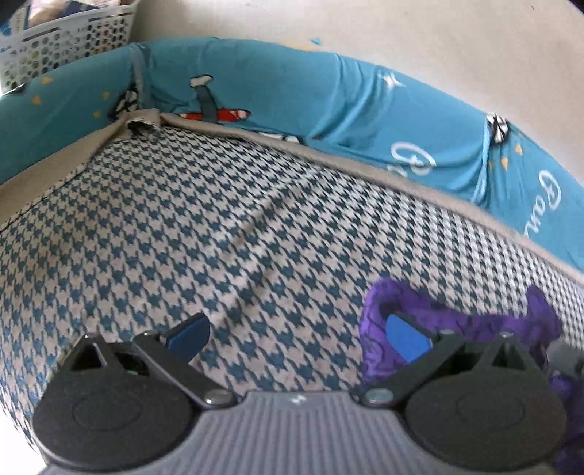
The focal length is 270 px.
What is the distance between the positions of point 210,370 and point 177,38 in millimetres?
600

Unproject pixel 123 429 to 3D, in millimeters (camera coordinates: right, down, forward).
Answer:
(-39, 39, 41)

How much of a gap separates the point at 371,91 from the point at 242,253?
0.323 m

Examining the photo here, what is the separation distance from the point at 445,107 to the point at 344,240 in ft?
0.961

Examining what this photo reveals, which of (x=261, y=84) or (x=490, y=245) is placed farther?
(x=261, y=84)

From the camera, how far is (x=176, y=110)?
448mm

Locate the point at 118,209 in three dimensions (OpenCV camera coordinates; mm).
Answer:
(-217, -50, 272)

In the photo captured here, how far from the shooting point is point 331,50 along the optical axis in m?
0.414

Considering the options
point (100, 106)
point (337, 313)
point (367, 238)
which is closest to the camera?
point (337, 313)

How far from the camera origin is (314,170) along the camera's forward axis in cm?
39.7

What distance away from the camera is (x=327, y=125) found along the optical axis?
0.413m

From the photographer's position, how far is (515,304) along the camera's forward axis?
11.33 inches

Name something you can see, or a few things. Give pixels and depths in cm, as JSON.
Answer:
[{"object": "houndstooth bed cover", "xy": [219, 238], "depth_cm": 27.9}]

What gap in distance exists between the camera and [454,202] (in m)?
0.400

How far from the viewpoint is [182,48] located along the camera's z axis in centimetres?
38.5

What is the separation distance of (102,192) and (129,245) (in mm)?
112

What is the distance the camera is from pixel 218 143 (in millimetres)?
409

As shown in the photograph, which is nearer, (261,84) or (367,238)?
(367,238)
